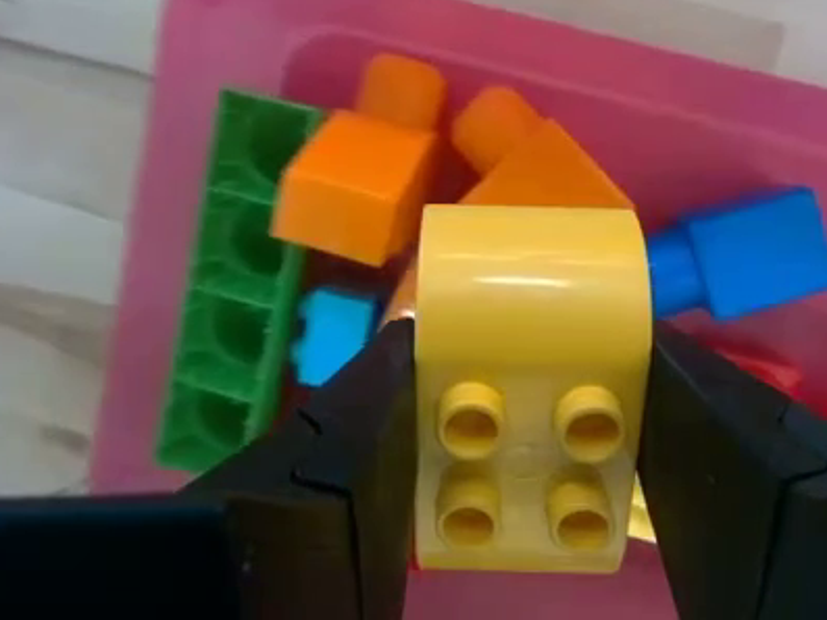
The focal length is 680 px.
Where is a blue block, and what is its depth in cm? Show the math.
Pixel: (738, 259)
Edge pixels: (722, 207), (751, 311)
Span in pixels = √((751 − 722)² + (311 − 207)²) = 108 px
Real span ≈ 3.3 cm
Depth = focal length × real span / span in pixels = 680 × 3.3 / 108 = 20.8 cm
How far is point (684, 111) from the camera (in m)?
0.23
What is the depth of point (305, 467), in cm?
6.2
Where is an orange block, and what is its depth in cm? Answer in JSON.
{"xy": [359, 171], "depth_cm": 18.6}
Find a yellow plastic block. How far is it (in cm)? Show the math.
Pixel: (536, 327)
Edge pixels: (528, 571), (536, 209)
Span in pixels = √((536 − 528)² + (571 − 209)²) = 362 px
Real span ≈ 5.1 cm
Depth = focal length × real span / span in pixels = 680 × 5.1 / 362 = 9.6 cm
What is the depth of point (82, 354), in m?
0.27
